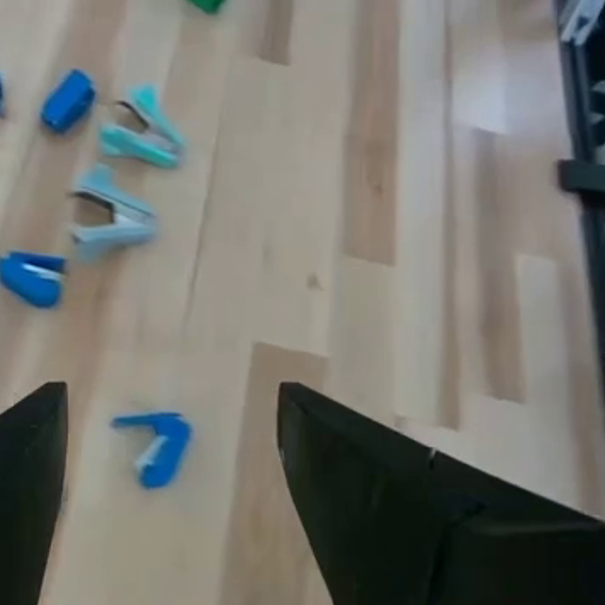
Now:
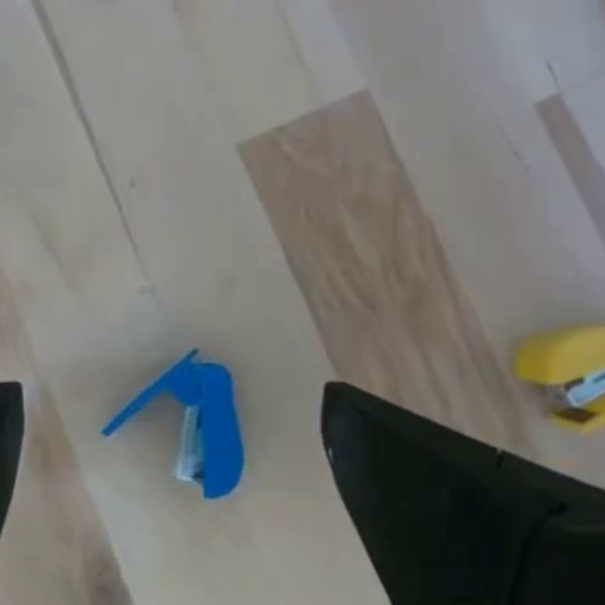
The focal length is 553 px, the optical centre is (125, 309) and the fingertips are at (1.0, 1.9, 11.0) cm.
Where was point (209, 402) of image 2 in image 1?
[173, 440]
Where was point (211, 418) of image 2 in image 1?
[171, 446]
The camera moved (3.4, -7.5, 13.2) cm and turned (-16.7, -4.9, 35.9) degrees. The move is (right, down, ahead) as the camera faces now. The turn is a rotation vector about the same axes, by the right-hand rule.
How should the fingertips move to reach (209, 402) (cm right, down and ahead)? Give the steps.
Match in image 1: (173, 440)
Lens distortion: small
With the camera's turn undone = (173, 440) rotated by (16.7, 4.9, -35.9) degrees = (236, 220)
Parallax in y = 220 - 402 = -182 px
Pixels from centre = 220 - 309 = -89 px
Depth = (focal length × move down - pixels from centre × move ahead) / parallax = (553 × (-7.5) - (-89) × 13.2) / (-182) = (-4147.5 - (-1174.8)) / (-182) = -2972.7 / (-182) = 16.3 cm
Right of the camera = (x - centre x) × depth / focal length = (209 - 125) × 16.3 / 553 = 2.5 cm
Down from the camera = (y - centre y) × depth / focal length = (402 - 309) × 16.3 / 553 = 2.7 cm
From the fingertips = (right, down, depth) - fingertips = (2.5, 2.7, 16.3) - (1.0, 1.9, 11.0) = (1.5, 0.8, 5.3) cm
If I closed now, would that point be between the fingertips? no
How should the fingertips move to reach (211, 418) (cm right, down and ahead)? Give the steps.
Match in image 1: (171, 446)
Lens distortion: small
With the camera's turn undone = (171, 446) rotated by (16.7, 4.9, -35.9) degrees = (238, 226)
Parallax in y = 226 - 418 = -192 px
Pixels from centre = 226 - 309 = -83 px
Depth = (focal length × move down - pixels from centre × move ahead) / parallax = (553 × (-7.5) - (-83) × 13.2) / (-192) = (-4147.5 - (-1095.6)) / (-192) = -3051.9 / (-192) = 15.9 cm
Right of the camera = (x - centre x) × depth / focal length = (211 - 125) × 15.9 / 553 = 2.5 cm
Down from the camera = (y - centre y) × depth / focal length = (418 - 309) × 15.9 / 553 = 3.1 cm
From the fingertips = (right, down, depth) - fingertips = (2.5, 3.1, 15.9) - (1.0, 1.9, 11.0) = (1.5, 1.2, 4.9) cm
If I closed now, would that point be between the fingertips? no
